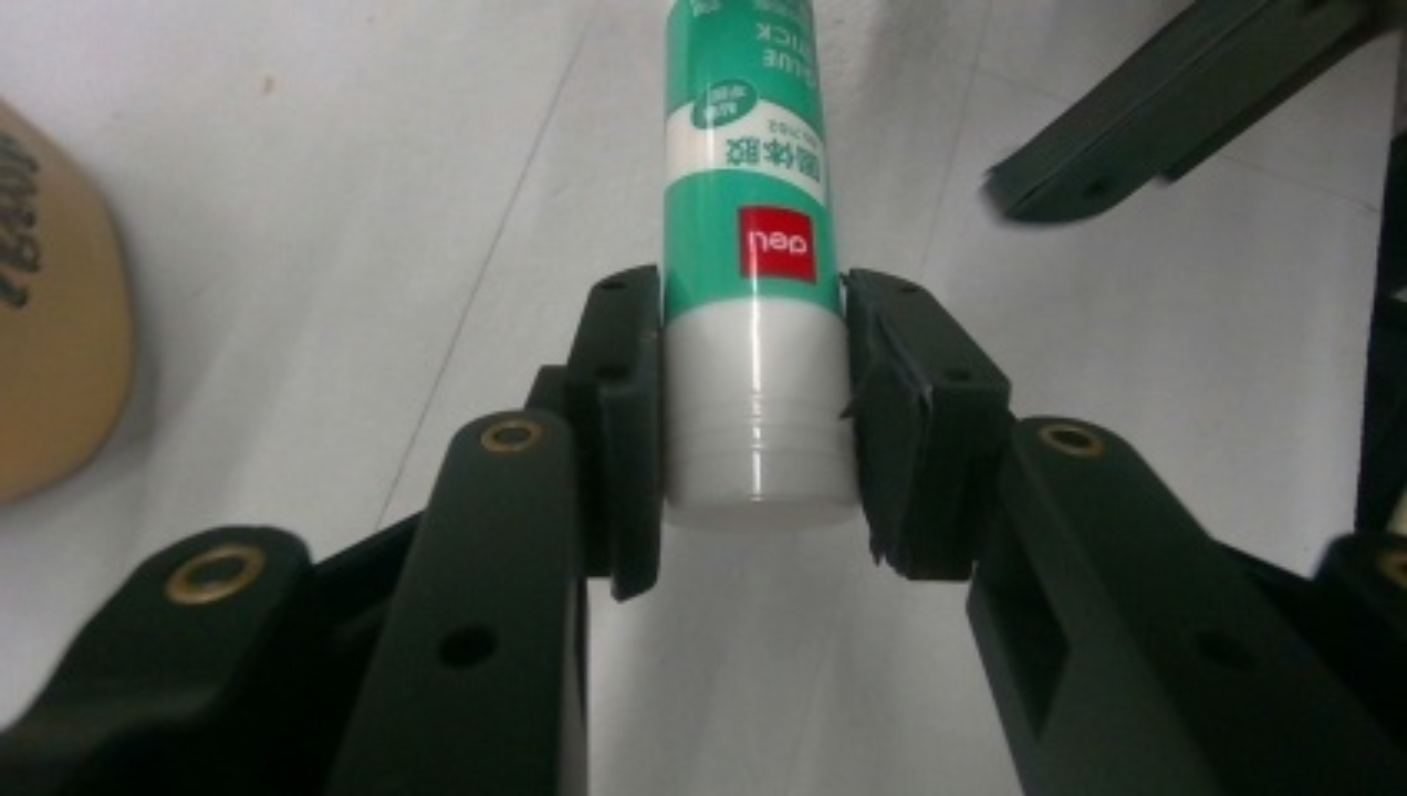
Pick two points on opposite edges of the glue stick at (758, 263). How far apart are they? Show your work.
Real span: about 2.2 cm
Endpoints: (666, 266), (835, 262)
Apparent span = sqrt((835 - 666)^2 + (266 - 262)^2) = 169 px
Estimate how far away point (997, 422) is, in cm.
7.5
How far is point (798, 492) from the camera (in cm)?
8.2
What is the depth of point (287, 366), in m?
0.146
